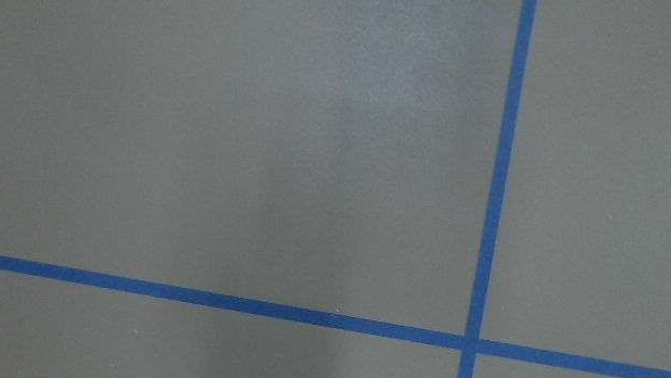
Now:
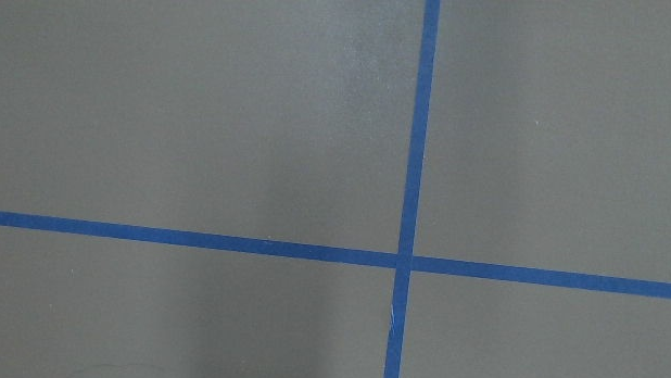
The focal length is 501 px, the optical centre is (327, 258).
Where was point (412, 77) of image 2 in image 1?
[487, 158]
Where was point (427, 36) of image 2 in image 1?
[505, 117]
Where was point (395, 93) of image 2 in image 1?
[470, 173]
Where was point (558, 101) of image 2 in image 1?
[633, 192]
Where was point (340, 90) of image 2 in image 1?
[414, 166]
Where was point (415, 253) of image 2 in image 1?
[482, 336]
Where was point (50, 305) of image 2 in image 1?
[107, 364]
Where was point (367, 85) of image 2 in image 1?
[442, 162]
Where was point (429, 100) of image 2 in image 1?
[504, 182]
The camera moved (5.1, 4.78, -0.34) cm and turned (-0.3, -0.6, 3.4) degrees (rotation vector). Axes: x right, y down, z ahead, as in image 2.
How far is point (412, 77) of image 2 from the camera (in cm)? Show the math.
Same point in image 1: (487, 158)
Lens distortion: small
Corrected for the turn = (487, 158) rotated by (0.3, 0.6, -3.4) degrees = (487, 145)
Shift in x = 487 - 412 = 75 px
Pixels from centre = 487 - 327 = 160 px
Depth = (focal length * move right - pixels from centre * move ahead) / shift = (501 * 5.1 - 160 * (-0.34)) / 75 = (2555.1 - (-54.4)) / 75 = 2609.5 / 75 = 34.8 cm
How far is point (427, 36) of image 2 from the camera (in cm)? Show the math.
Same point in image 1: (505, 117)
Lens distortion: small
Corrected for the turn = (505, 117) rotated by (0.3, 0.6, -3.4) degrees = (502, 103)
Shift in x = 502 - 427 = 75 px
Pixels from centre = 502 - 327 = 175 px
Depth = (focal length * move right - pixels from centre * move ahead) / shift = (501 * 5.1 - 175 * (-0.34)) / 75 = (2555.1 - (-59.5)) / 75 = 2614.6 / 75 = 34.9 cm
